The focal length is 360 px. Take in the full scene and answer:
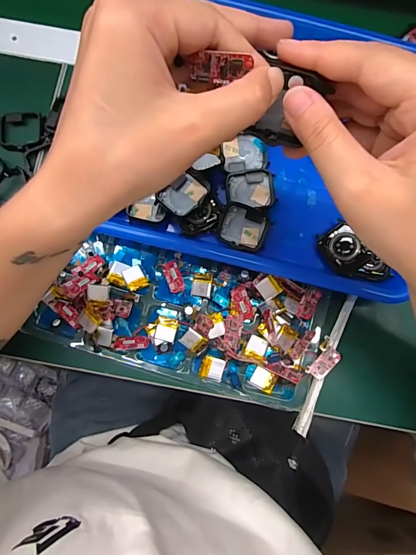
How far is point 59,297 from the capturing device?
1.024 ft

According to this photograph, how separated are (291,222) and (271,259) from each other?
3.8cm

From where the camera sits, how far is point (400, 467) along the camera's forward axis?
0.69 metres

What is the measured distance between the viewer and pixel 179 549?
244 mm

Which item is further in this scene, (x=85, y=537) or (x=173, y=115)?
(x=85, y=537)

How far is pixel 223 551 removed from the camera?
25.3 cm

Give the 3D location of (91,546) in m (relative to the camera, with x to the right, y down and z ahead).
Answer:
(-0.071, 0.163, 0.219)

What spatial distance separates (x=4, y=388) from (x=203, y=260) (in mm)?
715

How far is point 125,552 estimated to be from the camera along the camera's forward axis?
0.23 meters

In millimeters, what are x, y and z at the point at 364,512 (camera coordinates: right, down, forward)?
(295, 443, 680)

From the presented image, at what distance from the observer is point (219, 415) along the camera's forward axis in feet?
1.40

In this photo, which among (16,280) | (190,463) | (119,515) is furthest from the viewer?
(190,463)

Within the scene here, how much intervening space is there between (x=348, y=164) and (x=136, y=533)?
25.4 cm

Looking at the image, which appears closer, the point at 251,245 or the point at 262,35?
the point at 262,35

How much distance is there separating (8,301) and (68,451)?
296mm

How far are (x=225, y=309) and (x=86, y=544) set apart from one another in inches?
7.48

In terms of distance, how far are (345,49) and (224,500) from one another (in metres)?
0.34

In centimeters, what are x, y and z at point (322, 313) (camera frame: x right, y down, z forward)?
(10.1, 3.2, 31.9)

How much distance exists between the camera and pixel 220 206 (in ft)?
1.04

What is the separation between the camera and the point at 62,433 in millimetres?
479

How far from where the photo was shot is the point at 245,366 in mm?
319

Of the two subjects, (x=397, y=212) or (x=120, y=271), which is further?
(x=120, y=271)

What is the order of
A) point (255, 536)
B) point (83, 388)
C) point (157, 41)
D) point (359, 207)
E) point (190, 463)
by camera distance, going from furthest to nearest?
point (83, 388)
point (190, 463)
point (255, 536)
point (359, 207)
point (157, 41)
